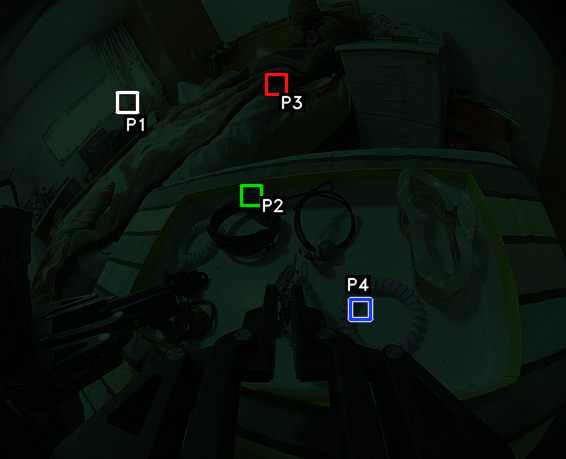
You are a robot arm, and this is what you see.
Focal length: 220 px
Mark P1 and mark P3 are 220.1 cm apart.
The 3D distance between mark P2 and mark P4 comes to 13.7 cm.
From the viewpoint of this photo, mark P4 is 12.2 cm away.
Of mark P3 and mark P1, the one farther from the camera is mark P1.
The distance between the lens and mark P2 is 19.9 cm.
